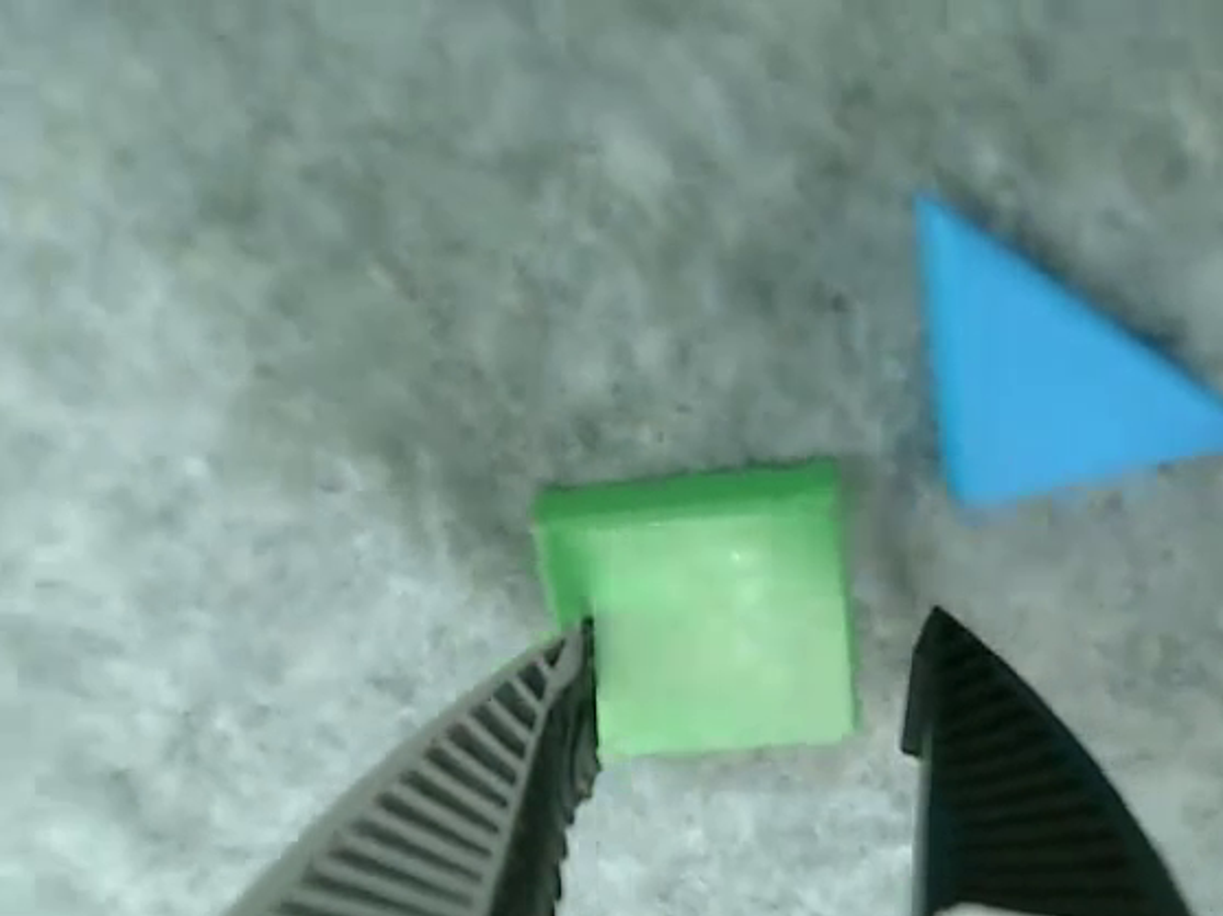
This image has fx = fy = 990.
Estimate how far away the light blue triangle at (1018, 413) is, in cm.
10.2
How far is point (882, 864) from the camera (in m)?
0.148
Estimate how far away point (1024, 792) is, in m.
0.091
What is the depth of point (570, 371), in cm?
10.8
